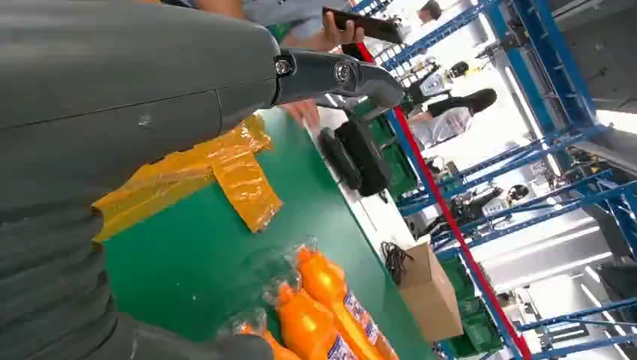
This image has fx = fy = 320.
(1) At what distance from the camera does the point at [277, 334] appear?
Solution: 43.4 cm
